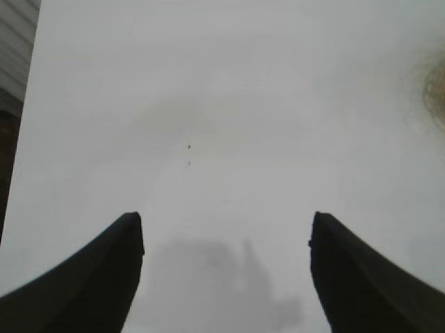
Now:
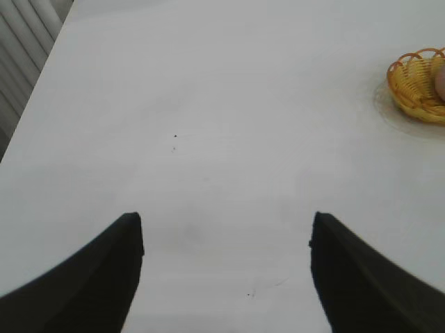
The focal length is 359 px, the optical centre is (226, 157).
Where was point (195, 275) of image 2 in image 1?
[221, 310]
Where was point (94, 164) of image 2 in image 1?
[110, 178]
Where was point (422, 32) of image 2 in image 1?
out of view
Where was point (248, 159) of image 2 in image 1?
[274, 173]
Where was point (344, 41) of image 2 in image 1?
out of view
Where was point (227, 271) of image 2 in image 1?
[253, 307]
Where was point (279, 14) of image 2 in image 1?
out of view
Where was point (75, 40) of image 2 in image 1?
[71, 10]
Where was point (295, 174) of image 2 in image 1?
[325, 194]
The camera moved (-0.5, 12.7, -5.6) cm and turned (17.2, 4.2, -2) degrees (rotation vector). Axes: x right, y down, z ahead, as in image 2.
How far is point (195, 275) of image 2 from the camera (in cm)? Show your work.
Match in image 1: (221, 310)
Lens distortion: small
With the camera's turn undone = (221, 310) rotated by (-17.2, -4.2, 2) degrees = (182, 462)
Parallax in y = 462 - 275 = 187 px
Pixels from centre = 462 - 157 = 305 px
Depth = (focal length · move down - pixels from centre · move ahead) / parallax = (359 · 12.7 - 305 · (-5.6)) / 187 = (4559.3 - (-1708)) / 187 = 6267.3 / 187 = 33.5 cm
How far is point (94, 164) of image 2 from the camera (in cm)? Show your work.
Match in image 1: (110, 178)
Lens distortion: small
With the camera's turn undone = (110, 178) rotated by (-17.2, -4.2, 2) degrees = (69, 289)
Parallax in y = 289 - 164 = 125 px
Pixels from centre = 289 - 157 = 132 px
Depth = (focal length · move down - pixels from centre · move ahead) / parallax = (359 · 12.7 - 132 · (-5.6)) / 125 = (4559.3 - (-739.2)) / 125 = 5298.5 / 125 = 42.4 cm
